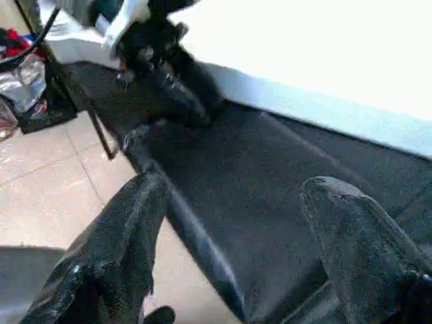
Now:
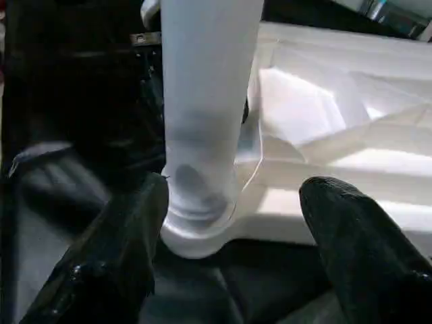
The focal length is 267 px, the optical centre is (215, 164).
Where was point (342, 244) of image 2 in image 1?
on the gripper
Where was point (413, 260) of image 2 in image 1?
on the gripper
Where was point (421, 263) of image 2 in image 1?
on the gripper
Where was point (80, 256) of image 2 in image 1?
on the gripper
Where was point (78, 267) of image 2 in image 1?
on the gripper
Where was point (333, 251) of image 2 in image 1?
on the gripper
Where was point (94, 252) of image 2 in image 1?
on the gripper
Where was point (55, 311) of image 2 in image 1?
on the gripper
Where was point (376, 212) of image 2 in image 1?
on the gripper
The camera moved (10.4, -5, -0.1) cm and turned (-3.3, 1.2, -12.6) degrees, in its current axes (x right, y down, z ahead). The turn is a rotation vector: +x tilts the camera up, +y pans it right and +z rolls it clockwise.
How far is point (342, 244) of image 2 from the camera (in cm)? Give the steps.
In image 1: it moves with the camera, so can't triangulate
Depth ≈ 7.8 cm
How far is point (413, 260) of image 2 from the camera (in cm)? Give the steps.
In image 1: it moves with the camera, so can't triangulate
Depth ≈ 5.8 cm
